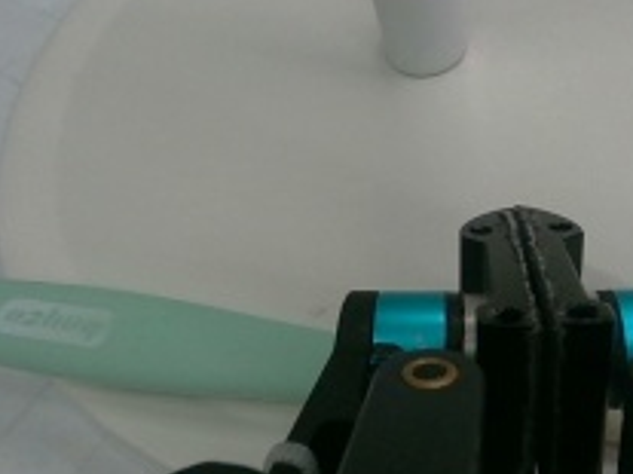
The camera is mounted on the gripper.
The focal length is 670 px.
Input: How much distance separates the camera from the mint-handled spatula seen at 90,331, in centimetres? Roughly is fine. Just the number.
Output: 13
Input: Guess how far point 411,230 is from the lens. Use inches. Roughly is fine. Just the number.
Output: 5
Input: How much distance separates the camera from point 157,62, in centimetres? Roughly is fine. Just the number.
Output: 18
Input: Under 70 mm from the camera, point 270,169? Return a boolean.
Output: false
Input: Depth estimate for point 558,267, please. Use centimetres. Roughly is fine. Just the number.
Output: 8
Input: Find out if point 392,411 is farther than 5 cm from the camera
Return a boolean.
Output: true
